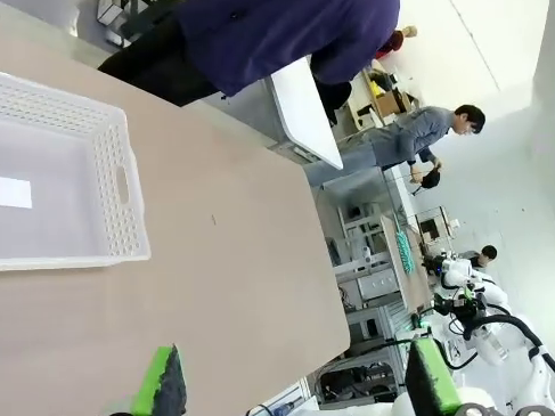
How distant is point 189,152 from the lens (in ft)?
2.50

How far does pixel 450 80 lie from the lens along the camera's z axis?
4.52 m

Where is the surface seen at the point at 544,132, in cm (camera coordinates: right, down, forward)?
(318.0, -93.2, 417.8)

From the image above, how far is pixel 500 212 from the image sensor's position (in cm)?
444.5

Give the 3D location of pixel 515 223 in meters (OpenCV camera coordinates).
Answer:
(2.838, 0.168, 4.367)

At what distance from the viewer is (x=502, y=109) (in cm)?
436.5

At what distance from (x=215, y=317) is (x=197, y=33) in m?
0.83

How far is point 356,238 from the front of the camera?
12.766 feet

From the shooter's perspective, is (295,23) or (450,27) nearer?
(295,23)

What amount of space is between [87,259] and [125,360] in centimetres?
15.3

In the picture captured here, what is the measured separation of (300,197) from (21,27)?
4.678 feet

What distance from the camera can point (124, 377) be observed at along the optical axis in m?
0.46

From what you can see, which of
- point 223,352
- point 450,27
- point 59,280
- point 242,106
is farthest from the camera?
point 450,27

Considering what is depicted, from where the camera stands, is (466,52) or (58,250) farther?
(466,52)

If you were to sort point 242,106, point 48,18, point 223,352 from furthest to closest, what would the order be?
point 242,106 > point 48,18 > point 223,352

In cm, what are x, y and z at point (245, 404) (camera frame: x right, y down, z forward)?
(-5.5, 33.2, 64.7)

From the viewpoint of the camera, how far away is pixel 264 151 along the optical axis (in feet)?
3.50

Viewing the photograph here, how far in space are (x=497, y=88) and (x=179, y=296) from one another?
495.1 centimetres

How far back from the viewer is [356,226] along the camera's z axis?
12.840 feet

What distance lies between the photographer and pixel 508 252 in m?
4.39

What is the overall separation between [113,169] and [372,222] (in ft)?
11.50

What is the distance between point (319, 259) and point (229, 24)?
70.5cm
